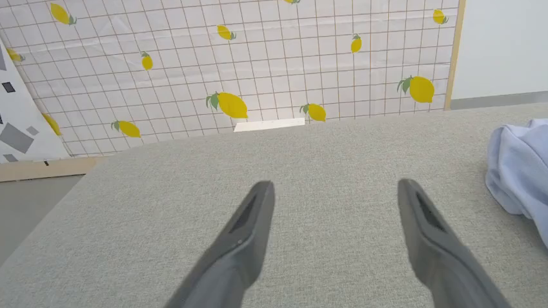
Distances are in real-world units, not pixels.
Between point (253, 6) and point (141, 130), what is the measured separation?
53.0 cm

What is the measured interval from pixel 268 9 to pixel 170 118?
17.86 inches

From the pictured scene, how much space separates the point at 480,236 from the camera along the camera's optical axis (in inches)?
9.45

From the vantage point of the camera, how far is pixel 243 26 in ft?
2.901

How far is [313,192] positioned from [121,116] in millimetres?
900

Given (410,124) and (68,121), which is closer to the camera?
(410,124)

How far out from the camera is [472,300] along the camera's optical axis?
0.186 feet

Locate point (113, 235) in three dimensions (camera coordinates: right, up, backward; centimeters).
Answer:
(-15.8, -8.2, -33.6)

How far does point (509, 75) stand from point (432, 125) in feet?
3.117

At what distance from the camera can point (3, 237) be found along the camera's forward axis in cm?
98.0

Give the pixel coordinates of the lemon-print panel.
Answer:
(234, 44)

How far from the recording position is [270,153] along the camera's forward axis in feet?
1.353

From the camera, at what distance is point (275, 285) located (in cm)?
24.3

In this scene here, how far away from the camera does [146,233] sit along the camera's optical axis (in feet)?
1.071

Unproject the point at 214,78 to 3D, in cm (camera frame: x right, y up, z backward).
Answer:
(-16.8, 22.1, -96.7)

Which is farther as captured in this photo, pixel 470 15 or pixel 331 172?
pixel 470 15

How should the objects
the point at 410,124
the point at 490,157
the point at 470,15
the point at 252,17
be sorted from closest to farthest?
the point at 490,157 → the point at 410,124 → the point at 252,17 → the point at 470,15

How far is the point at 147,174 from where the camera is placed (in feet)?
1.415
